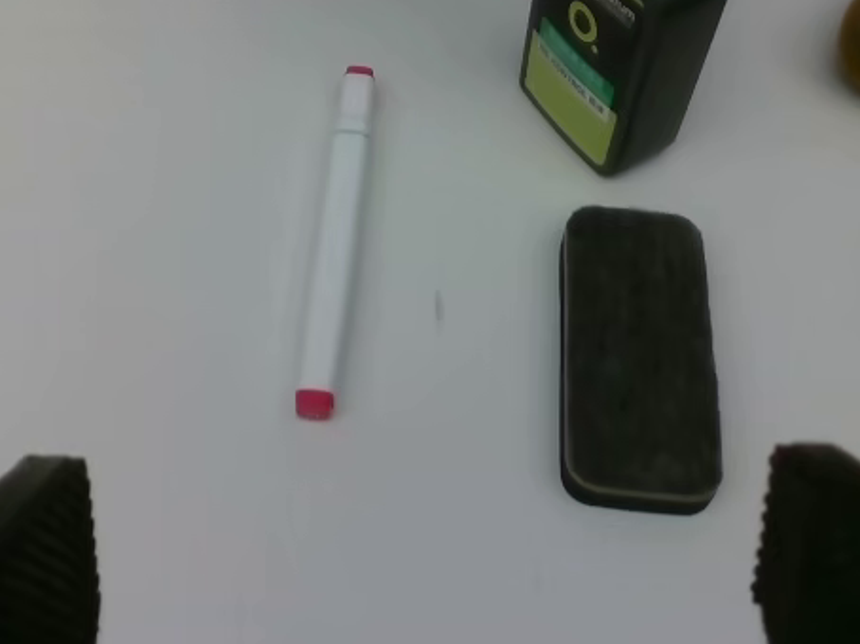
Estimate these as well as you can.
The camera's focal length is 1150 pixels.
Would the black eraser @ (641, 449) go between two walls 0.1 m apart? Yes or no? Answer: Yes.
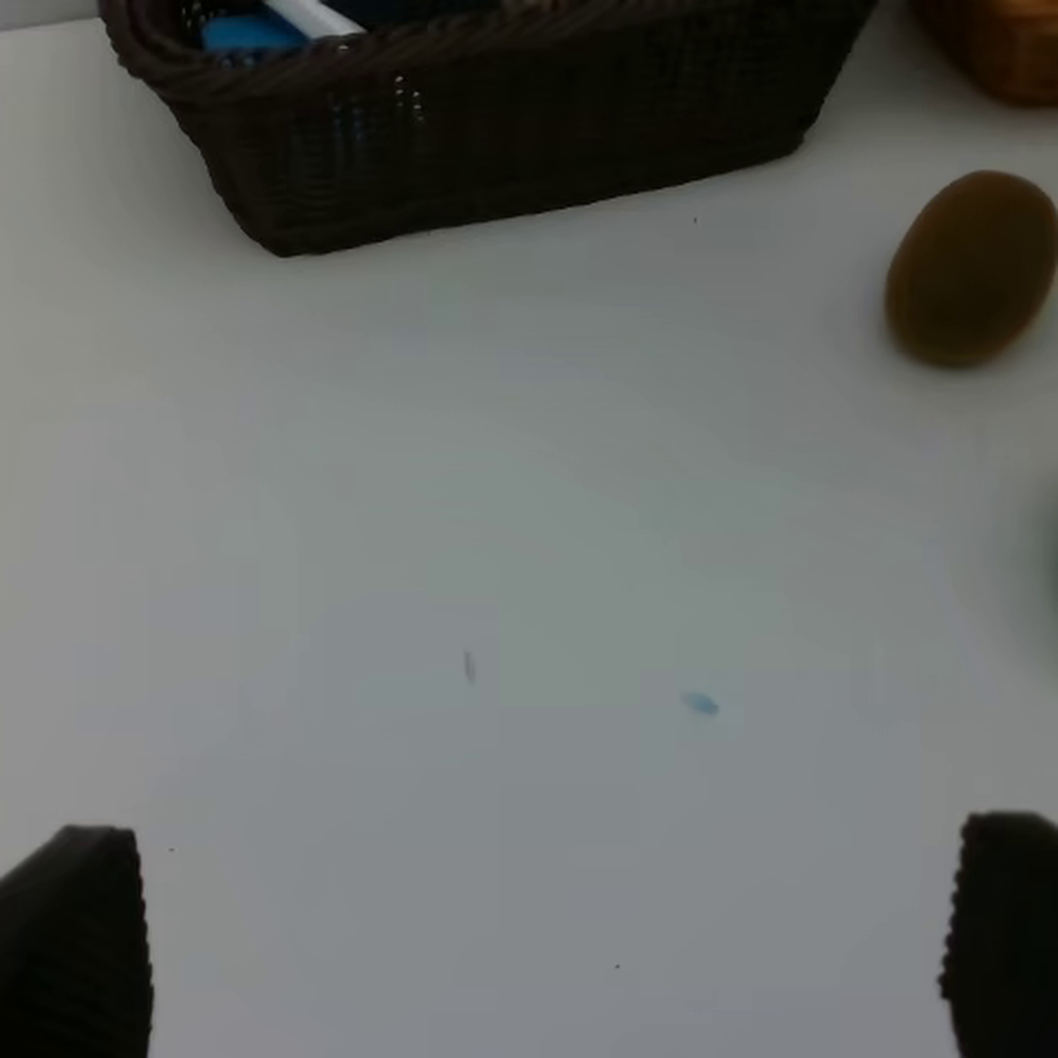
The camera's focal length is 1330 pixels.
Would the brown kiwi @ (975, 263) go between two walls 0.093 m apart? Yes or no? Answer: Yes.
